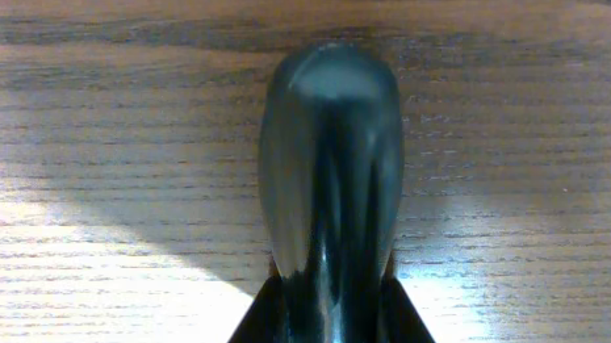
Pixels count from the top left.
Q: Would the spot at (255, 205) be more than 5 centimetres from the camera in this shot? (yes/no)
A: yes
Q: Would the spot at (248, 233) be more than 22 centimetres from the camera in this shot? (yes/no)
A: no
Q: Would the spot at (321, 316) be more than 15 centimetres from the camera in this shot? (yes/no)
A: no
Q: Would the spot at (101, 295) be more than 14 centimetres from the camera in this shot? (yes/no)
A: no
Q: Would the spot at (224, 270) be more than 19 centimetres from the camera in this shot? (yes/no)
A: no
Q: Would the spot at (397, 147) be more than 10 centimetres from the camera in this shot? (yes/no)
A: no
